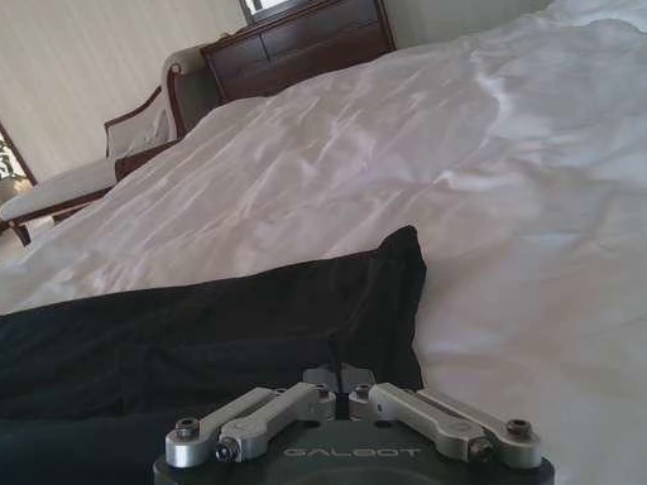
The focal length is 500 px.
How far is pixel x=473, y=366 from where the picture was taken?
A. 0.45 meters
B. 0.30 meters
-> B.
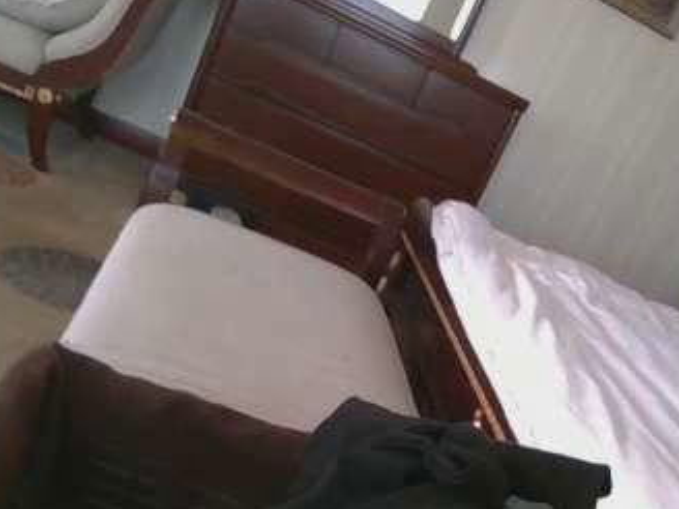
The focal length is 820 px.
How far is pixel x=530, y=152 from where the picture was taken?
A. 7.73 meters
B. 1.70 meters
C. 3.63 meters
-> C.
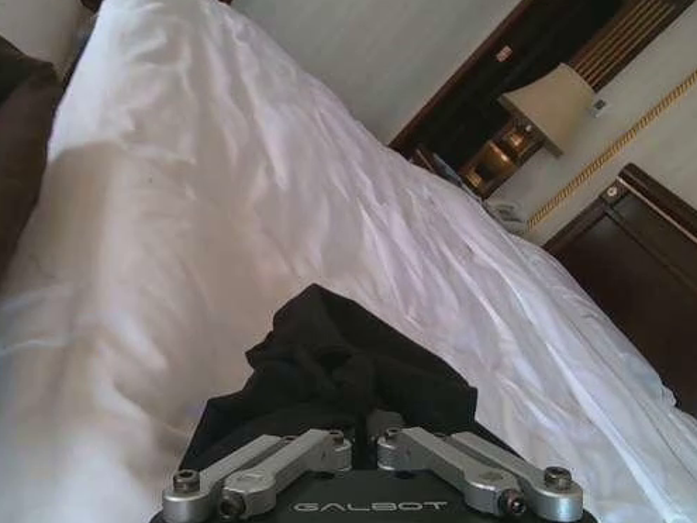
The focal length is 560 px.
How far is pixel x=561, y=395 from where the picture was taken?
A. 2.08 meters
B. 1.07 meters
C. 4.05 meters
D. 7.89 meters
-> B.
